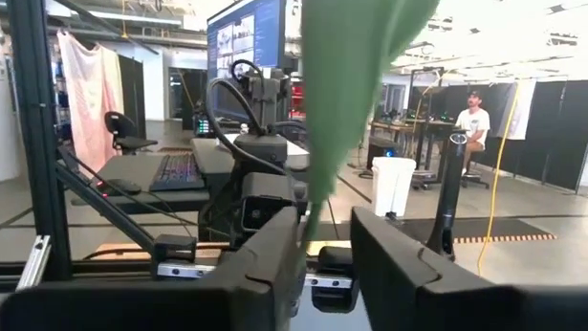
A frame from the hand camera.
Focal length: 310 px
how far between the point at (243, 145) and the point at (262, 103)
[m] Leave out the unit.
0.170
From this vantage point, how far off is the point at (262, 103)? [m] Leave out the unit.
0.478
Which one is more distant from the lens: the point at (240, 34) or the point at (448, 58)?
point at (448, 58)
